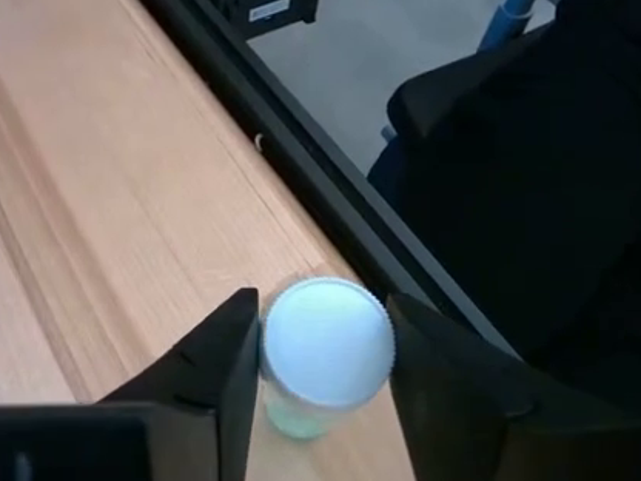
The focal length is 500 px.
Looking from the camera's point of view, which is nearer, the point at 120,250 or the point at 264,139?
the point at 120,250

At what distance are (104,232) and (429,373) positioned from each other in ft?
0.423

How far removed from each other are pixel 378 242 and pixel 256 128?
0.071m

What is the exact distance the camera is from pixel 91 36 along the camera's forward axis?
0.709 feet

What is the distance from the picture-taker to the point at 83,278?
160 mm

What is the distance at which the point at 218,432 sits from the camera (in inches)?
2.51

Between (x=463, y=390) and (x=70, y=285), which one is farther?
(x=70, y=285)

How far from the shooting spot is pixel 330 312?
0.099 m

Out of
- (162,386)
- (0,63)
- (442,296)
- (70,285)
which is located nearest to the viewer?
(162,386)

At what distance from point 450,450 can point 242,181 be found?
135 millimetres

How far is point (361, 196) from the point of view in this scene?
7.62 inches

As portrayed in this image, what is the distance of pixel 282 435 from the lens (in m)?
0.149

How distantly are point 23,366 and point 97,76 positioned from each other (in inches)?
4.90

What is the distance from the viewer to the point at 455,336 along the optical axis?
0.084m

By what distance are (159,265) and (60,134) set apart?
2.78 inches

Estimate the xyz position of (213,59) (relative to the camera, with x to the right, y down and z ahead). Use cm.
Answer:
(-4.8, -8.1, 21.7)

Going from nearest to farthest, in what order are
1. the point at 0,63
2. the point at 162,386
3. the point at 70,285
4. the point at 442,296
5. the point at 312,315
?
the point at 162,386
the point at 312,315
the point at 70,285
the point at 442,296
the point at 0,63

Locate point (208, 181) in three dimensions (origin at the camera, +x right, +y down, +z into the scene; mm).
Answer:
(-43, -23, 189)

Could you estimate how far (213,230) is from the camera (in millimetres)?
178

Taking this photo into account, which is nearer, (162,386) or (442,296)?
(162,386)

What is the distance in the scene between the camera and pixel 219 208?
7.21 inches

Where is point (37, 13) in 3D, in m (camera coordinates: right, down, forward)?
(-0.131, -0.105, 0.217)

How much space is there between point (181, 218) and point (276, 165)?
1.81 inches
